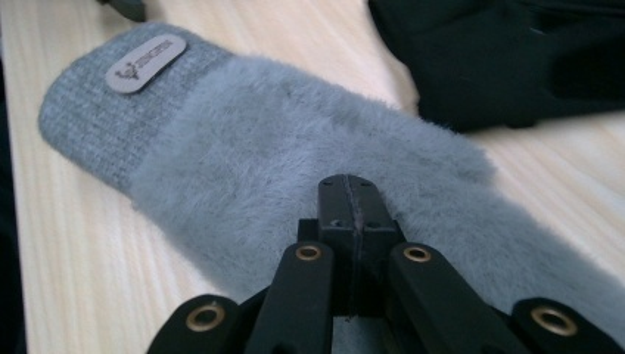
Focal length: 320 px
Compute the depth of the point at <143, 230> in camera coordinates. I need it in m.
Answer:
About 0.144 m.
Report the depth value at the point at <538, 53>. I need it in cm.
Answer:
About 13.1 cm.
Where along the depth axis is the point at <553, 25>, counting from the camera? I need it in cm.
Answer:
About 13.5 cm.
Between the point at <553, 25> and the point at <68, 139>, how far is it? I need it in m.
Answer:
About 0.219 m.
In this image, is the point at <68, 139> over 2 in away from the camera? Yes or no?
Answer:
Yes.
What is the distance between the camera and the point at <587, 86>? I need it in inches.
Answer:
About 4.9 in.
